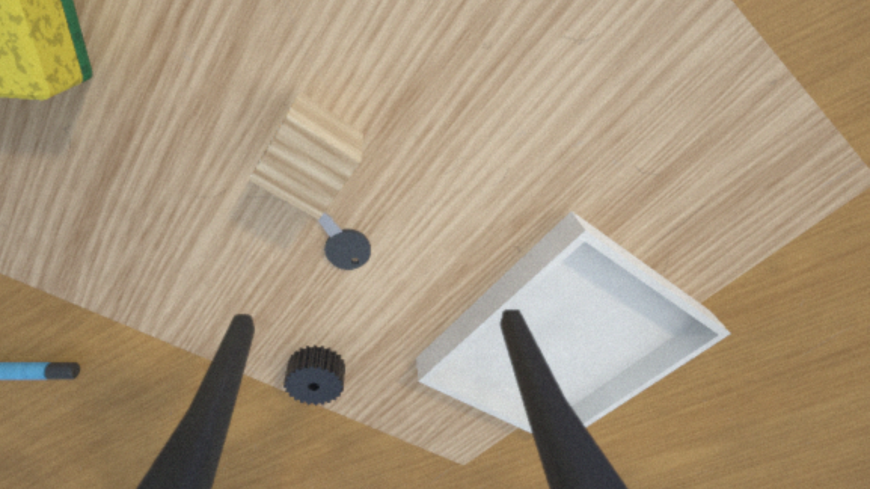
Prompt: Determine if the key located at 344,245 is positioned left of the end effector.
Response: yes

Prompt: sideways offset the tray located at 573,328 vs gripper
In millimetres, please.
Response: 105 mm right or so.

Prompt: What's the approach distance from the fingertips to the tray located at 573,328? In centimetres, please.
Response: 7.9 cm forward.

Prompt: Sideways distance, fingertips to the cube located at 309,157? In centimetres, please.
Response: 2.3 cm left, roughly.

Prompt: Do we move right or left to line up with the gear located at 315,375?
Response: Left for the gear located at 315,375.

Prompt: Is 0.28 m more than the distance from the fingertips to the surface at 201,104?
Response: yes

